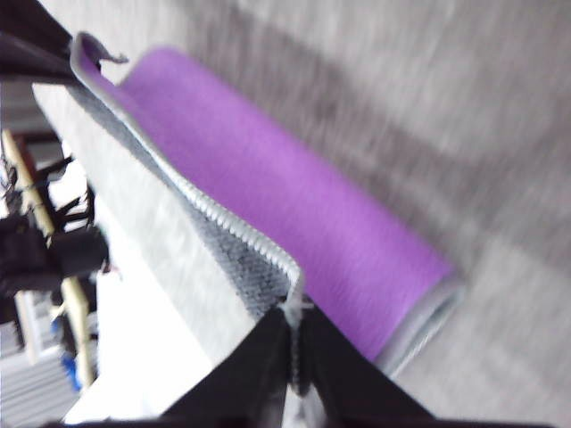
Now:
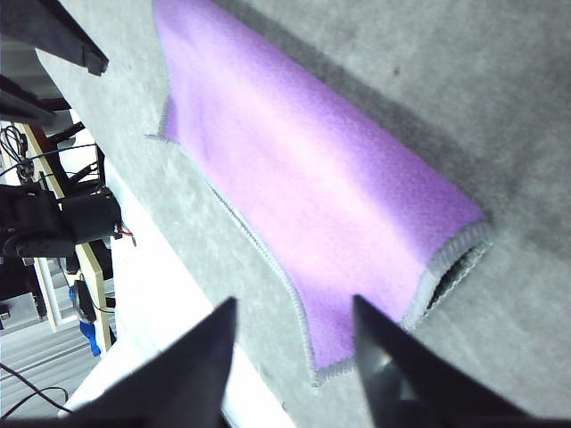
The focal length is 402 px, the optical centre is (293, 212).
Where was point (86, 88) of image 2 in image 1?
[82, 127]
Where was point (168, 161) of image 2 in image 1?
[159, 203]
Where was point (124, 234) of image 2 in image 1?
[111, 269]
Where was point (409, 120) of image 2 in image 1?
[386, 185]
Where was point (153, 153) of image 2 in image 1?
[144, 194]
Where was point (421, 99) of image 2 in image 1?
[396, 168]
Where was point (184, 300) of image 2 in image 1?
[170, 339]
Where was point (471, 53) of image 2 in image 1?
[438, 132]
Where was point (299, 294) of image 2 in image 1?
hidden
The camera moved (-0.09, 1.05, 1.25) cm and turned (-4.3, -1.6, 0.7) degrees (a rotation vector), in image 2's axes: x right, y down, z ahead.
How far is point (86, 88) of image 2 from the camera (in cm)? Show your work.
In image 1: (82, 127)
Lens distortion: small
Without the rotation = (82, 127) rotated by (4.3, 1.6, -0.7) degrees = (91, 99)
Shift in y = 99 − 88 = 11 px
Pixels from centre = 99 − 212 = -113 px
Depth = (focal length × move down − pixels from centre × move ahead) / shift = (402 × 1.05 − (-113) × 1.25) / 11 = (422.1 − (-141.25)) / 11 = 563.35 / 11 = 51.2 cm
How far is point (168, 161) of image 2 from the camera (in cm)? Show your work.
In image 1: (159, 203)
Lens distortion: small
Without the rotation = (159, 203) rotated by (4.3, 1.6, -0.7) degrees = (171, 174)
Shift in y = 174 − 161 = 13 px
Pixels from centre = 174 − 212 = -38 px
Depth = (focal length × move down − pixels from centre × move ahead) / shift = (402 × 1.05 − (-38) × 1.25) / 13 = (422.1 − (-47.5)) / 13 = 469.6 / 13 = 36.1 cm
